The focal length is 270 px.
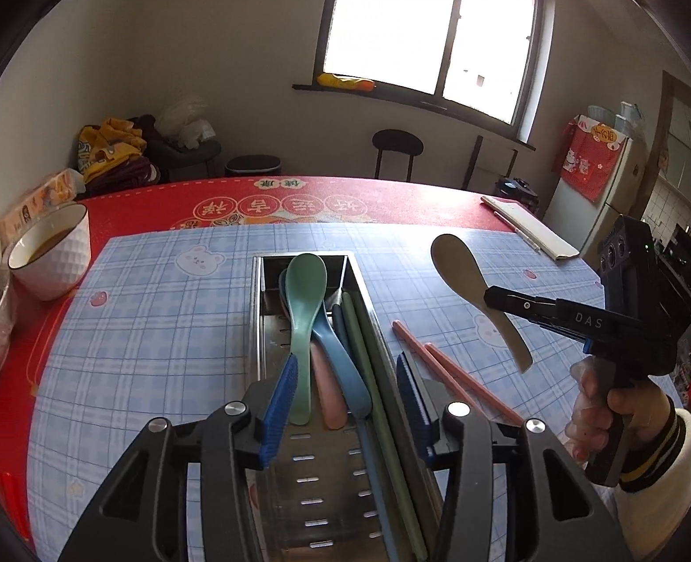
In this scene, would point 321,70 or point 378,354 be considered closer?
point 378,354

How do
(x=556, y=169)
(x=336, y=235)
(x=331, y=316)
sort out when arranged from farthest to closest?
(x=556, y=169) → (x=336, y=235) → (x=331, y=316)

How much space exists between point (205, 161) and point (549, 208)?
2.156 metres

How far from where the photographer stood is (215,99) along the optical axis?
0.871 metres

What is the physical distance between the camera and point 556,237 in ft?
1.769

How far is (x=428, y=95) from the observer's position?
117.9 centimetres

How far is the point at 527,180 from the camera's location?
1531mm

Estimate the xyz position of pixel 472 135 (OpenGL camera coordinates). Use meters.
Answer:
(0.724, 0.837, -1.266)

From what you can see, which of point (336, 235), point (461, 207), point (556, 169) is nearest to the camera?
point (336, 235)

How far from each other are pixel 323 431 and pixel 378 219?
1.103 feet

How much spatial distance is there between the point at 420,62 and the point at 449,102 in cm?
28.6

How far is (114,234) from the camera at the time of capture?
1.001 feet

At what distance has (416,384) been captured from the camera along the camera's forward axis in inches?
3.46

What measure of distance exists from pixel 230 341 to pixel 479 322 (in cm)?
25.8

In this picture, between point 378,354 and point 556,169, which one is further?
point 556,169

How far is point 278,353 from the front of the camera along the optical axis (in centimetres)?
21.5

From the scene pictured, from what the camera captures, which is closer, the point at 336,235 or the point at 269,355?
the point at 269,355

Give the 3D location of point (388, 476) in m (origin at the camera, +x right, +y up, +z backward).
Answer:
(0.029, -0.131, -0.146)

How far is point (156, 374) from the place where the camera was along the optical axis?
174 mm

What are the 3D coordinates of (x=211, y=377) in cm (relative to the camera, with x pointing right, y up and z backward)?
(-10.5, -7.5, -18.6)

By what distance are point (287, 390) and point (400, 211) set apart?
423 mm

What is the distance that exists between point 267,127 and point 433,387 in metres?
1.237

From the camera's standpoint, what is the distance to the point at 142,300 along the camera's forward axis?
0.227m
